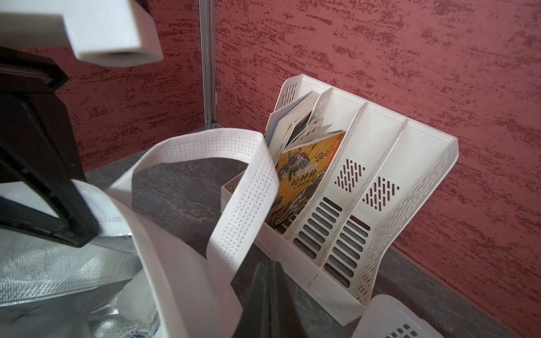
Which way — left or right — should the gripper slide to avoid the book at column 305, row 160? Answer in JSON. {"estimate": "left"}
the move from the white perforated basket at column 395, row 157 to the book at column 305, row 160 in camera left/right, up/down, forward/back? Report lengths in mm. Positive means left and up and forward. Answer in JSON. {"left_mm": 205, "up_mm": -6, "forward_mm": -62}
